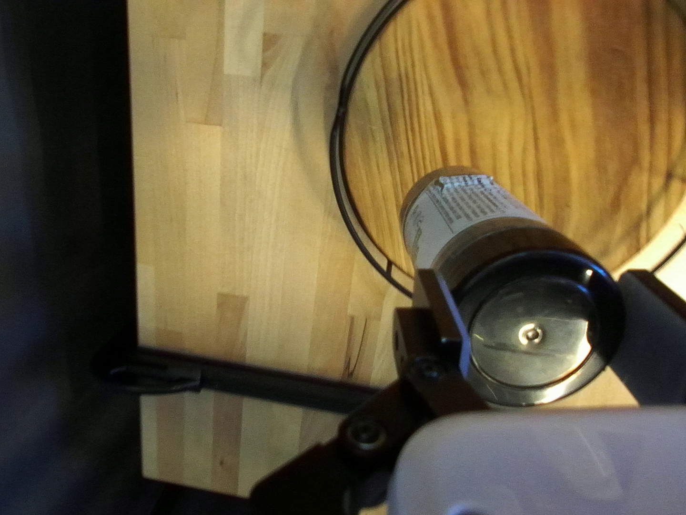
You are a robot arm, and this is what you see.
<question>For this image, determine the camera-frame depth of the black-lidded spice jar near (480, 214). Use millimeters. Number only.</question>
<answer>181</answer>
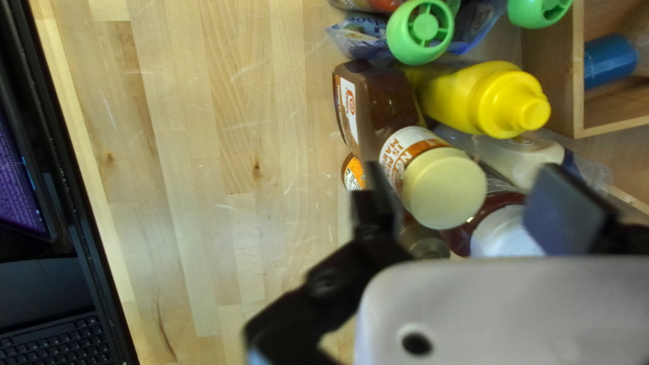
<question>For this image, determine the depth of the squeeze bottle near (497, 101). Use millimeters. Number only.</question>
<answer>205</answer>
